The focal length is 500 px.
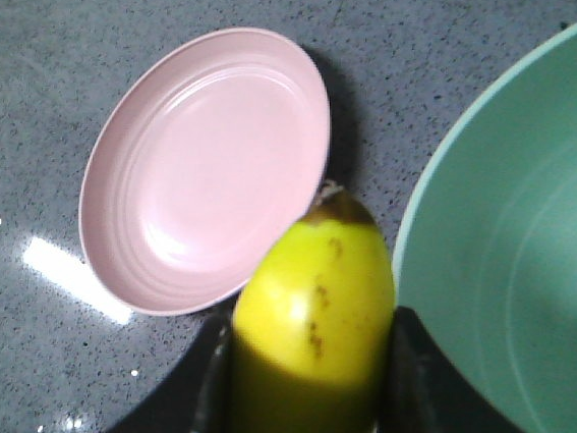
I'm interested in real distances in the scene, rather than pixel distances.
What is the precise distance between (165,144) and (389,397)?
0.31m

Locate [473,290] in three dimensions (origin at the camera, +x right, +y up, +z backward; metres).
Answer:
(0.070, -0.028, -0.190)

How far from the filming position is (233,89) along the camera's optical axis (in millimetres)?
355

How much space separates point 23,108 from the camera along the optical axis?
492 millimetres

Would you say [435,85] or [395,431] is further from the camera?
[435,85]

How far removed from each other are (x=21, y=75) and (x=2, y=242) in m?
0.19

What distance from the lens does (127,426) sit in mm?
72

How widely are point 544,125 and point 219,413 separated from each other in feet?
0.52

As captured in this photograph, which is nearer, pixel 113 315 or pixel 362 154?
pixel 362 154

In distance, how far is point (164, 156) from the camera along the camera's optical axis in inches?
14.58

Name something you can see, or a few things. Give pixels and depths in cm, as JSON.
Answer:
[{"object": "banana", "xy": [315, 303], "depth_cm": 9.4}, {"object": "bowl", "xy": [530, 242], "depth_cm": 20.3}, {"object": "bare plate", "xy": [204, 171], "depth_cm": 34.6}]

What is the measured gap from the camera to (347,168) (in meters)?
0.29

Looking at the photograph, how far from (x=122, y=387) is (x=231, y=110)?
0.643ft

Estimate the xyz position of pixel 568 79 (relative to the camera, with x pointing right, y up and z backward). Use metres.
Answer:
(0.097, 0.047, -0.173)

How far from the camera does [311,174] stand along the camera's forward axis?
28.4cm

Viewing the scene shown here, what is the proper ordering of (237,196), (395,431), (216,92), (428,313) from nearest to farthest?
1. (395,431)
2. (428,313)
3. (237,196)
4. (216,92)

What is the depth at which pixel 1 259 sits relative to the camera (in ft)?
1.39

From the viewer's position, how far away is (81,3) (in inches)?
20.15
